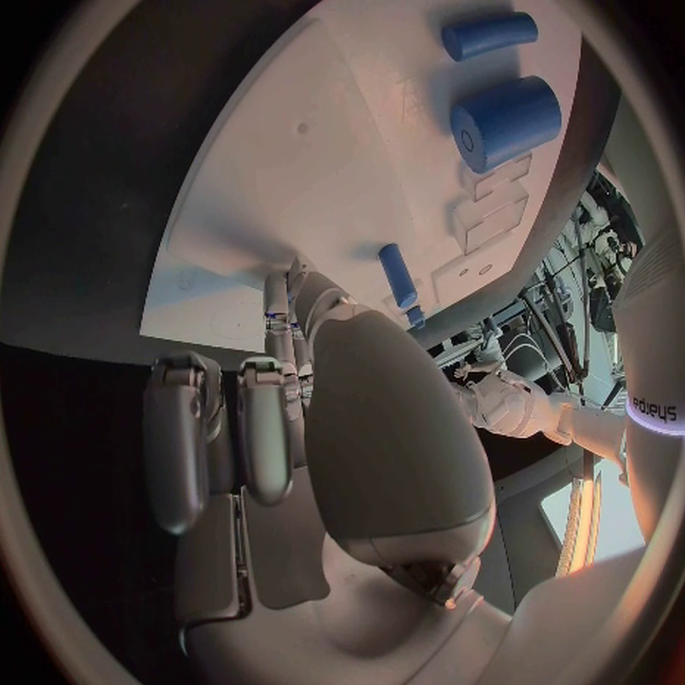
The depth gap between pixel (328, 134) and the farther pixel (302, 216) is 0.035 m.
The estimated distance from pixel (406, 297) to pixel (328, 134) is 0.091 m.
The range from the camera to pixel (316, 188) is 0.097 m.
Relative to the camera, pixel (406, 297) sits at a depth of 0.127 m.
In camera coordinates, pixel (418, 275) has a depth of 0.210 m.
The camera depth at pixel (421, 213) is 0.134 m.
